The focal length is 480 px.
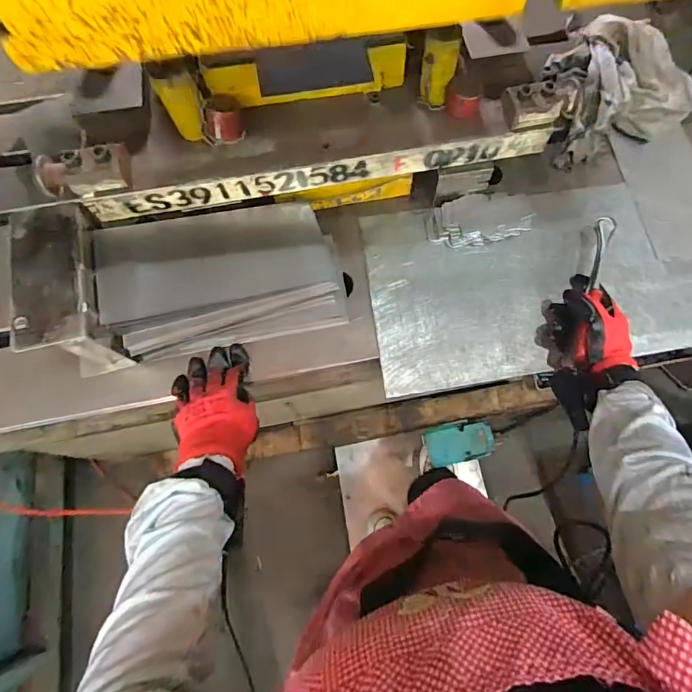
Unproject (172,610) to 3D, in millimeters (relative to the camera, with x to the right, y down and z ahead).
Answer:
(-127, 197, 406)

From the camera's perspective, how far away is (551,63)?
71.2 cm

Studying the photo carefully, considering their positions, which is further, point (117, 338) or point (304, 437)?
point (304, 437)

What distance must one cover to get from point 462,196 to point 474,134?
0.315 ft

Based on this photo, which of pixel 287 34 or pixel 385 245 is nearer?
pixel 287 34

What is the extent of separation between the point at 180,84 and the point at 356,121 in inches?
7.90

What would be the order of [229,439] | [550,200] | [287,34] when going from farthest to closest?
1. [550,200]
2. [229,439]
3. [287,34]

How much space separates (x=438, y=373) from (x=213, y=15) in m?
0.473

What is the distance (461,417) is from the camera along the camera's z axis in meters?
1.328

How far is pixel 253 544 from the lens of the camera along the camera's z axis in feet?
4.677

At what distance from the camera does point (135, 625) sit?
1.288ft

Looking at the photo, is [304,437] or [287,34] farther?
[304,437]

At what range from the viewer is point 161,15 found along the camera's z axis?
0.232m

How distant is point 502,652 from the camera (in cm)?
24.2

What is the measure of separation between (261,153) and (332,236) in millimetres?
150

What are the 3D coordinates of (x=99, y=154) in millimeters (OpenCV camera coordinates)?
(-261, -209, 522)

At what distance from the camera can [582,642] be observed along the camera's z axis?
238mm

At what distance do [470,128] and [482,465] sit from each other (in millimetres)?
1062

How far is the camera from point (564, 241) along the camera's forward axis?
63.6cm

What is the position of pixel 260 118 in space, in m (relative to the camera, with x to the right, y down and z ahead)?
(-0.101, -0.279, 0.565)

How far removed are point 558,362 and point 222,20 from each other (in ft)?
1.764

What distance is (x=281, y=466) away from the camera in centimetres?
143.3

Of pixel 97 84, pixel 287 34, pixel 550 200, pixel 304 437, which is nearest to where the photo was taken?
pixel 287 34
